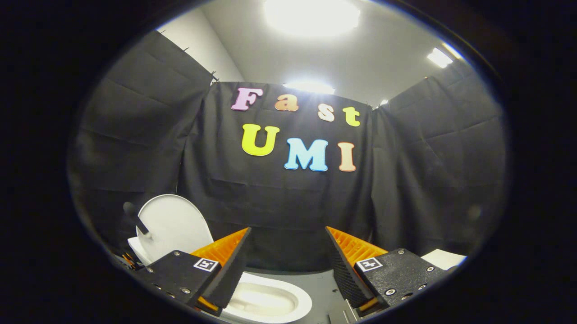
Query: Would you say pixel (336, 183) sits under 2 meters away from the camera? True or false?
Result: True.
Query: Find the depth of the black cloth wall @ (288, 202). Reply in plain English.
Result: It's roughly 1.14 meters from the lens.
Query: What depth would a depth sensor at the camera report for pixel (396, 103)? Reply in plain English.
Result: It's roughly 1.15 meters from the lens.
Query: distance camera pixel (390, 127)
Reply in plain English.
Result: It's 1.18 meters away.
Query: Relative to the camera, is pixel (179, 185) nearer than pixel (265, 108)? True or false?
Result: True.
